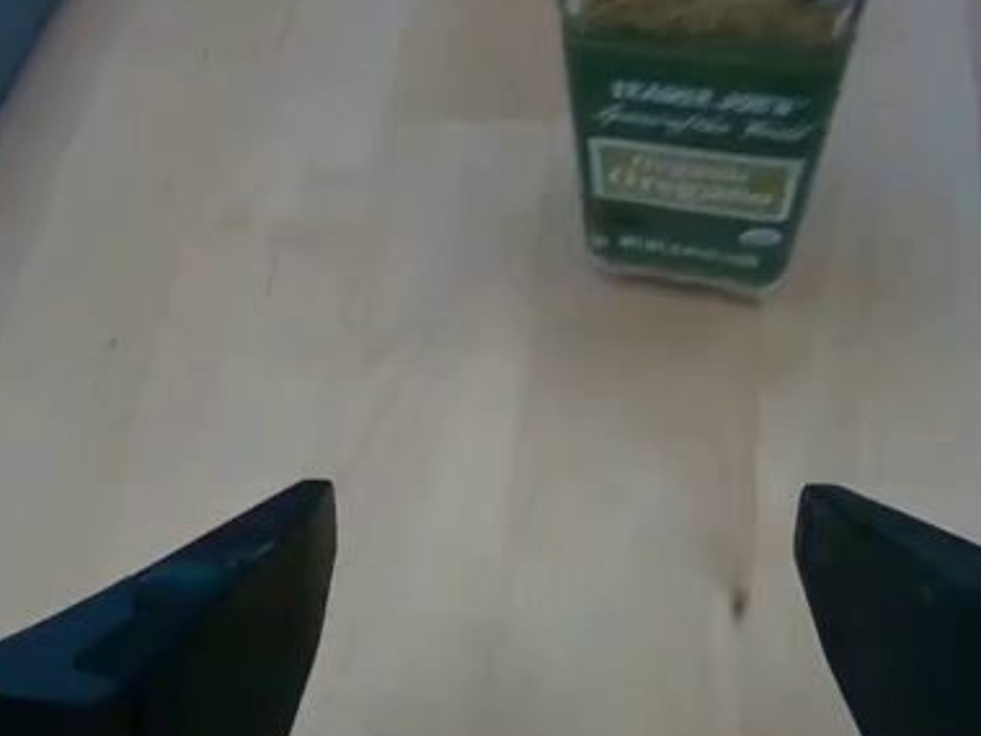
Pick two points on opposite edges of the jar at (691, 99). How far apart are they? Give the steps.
True span ≈ 4.0 cm
Edge pixels: (571, 99), (835, 99)
Span in pixels = 835 - 571 = 264 px
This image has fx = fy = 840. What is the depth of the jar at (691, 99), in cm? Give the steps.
Distance from the camera = focal length · true span / span in pixels = 840 · 4.0 / 264 = 12.7 cm
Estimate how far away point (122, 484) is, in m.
0.19
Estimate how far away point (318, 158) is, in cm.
21.6
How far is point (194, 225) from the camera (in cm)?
21.4
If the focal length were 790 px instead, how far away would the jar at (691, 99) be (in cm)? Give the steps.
Distance from the camera = focal length · true span / span in pixels = 790 · 4.0 / 264 = 12.0 cm
